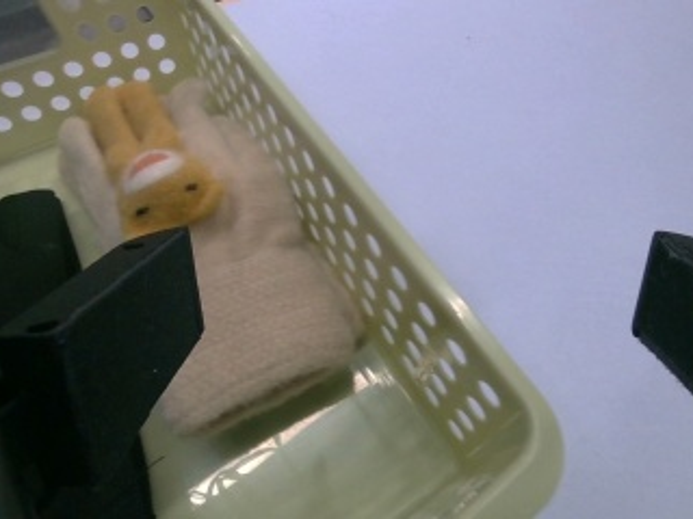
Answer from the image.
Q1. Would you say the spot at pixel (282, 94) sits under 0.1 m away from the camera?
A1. no

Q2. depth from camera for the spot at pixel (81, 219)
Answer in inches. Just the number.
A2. 9.8

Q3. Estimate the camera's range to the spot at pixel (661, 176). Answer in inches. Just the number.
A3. 10.2

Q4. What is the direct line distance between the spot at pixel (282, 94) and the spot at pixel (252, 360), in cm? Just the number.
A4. 10.0

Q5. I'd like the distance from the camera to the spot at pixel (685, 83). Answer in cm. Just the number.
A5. 29.7

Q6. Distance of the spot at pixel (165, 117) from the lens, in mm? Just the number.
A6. 240

